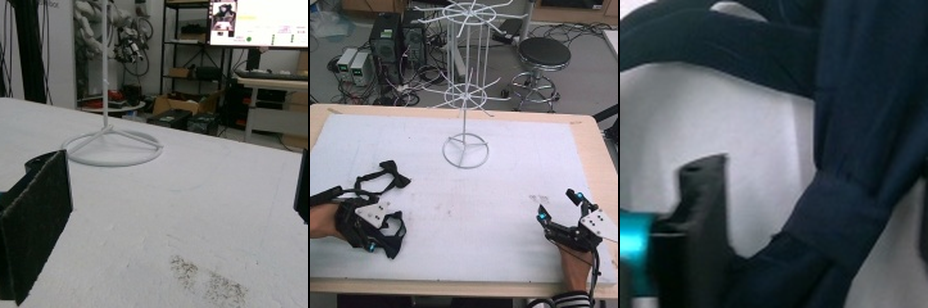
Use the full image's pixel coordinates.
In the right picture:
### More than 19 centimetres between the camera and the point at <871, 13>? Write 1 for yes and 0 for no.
0

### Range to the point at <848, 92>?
9.5 centimetres

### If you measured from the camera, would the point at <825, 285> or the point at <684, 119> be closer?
The point at <825, 285>

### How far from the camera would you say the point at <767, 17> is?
10.1 centimetres

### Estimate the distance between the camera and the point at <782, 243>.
9.3 centimetres

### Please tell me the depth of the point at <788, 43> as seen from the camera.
9.8 centimetres

